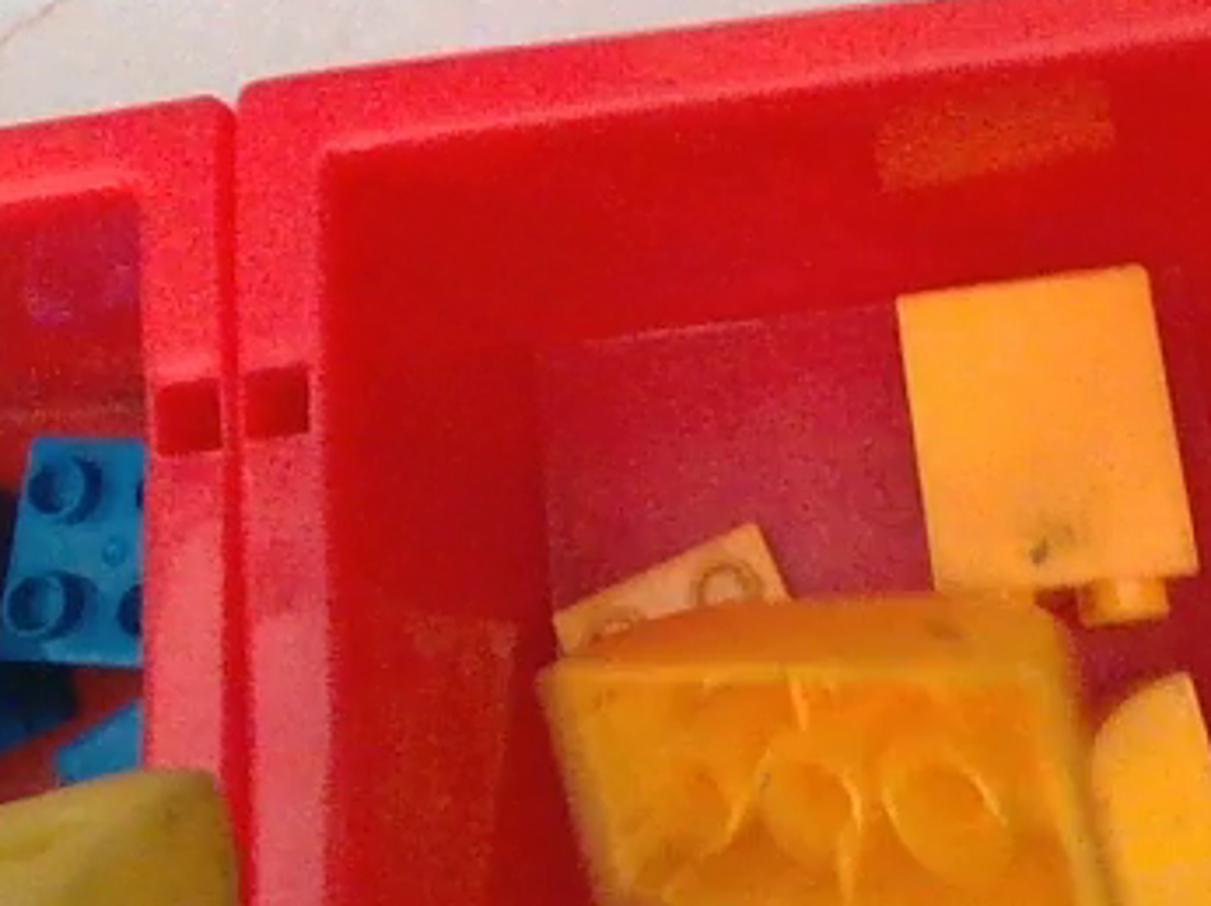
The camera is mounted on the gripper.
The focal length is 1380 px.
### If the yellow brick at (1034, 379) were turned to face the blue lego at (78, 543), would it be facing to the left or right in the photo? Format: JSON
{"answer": "left"}

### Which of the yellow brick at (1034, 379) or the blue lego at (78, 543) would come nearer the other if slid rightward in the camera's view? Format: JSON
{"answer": "the blue lego"}

